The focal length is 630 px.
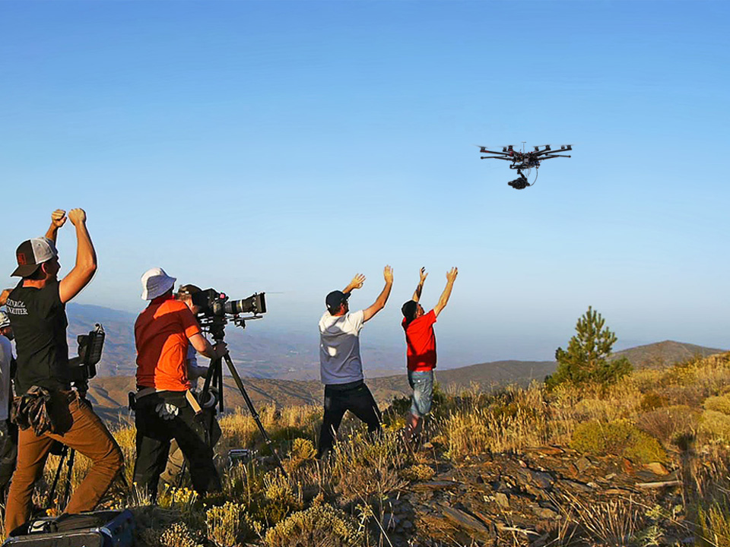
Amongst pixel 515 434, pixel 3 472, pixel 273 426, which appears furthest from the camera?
pixel 273 426

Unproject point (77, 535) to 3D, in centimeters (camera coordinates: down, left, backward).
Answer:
(163, 179, -391)

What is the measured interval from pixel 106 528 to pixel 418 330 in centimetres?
501

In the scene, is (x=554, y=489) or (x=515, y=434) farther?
(x=515, y=434)

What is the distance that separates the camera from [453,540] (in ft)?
17.9

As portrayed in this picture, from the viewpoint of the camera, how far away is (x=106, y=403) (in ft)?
160

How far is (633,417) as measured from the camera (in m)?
9.65

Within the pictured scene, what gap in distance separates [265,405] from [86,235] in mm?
9868

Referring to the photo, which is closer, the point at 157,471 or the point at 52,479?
the point at 157,471

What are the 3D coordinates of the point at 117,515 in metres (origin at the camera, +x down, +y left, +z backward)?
(1.69, 1.73, -4.38)

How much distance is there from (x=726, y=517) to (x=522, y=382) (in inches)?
450

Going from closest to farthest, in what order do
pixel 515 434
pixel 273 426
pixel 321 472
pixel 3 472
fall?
pixel 3 472, pixel 321 472, pixel 515 434, pixel 273 426

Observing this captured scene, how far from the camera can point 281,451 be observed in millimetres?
8711

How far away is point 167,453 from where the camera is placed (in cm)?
603

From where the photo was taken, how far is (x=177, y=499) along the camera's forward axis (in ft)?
17.6

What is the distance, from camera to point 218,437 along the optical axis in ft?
21.7

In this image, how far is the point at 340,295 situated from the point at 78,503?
393 cm

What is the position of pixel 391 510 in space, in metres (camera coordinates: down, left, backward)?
(2.24, -0.25, -5.92)

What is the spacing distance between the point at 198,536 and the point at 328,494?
1.76m

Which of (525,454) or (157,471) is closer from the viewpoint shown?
(157,471)

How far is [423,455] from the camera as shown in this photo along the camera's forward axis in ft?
25.9

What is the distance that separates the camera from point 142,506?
5055 mm

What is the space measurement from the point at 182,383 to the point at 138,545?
1602 millimetres
